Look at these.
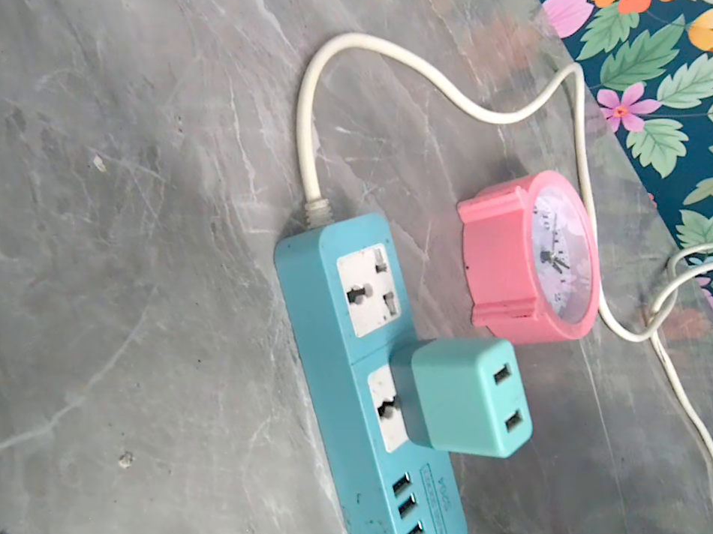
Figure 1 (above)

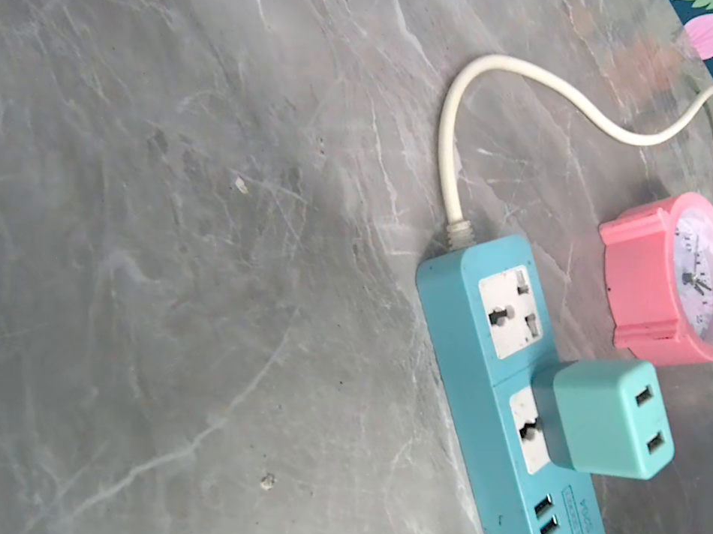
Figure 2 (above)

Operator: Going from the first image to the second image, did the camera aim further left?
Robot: yes
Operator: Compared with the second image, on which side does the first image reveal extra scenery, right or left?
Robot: right
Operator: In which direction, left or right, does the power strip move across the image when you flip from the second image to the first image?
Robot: left
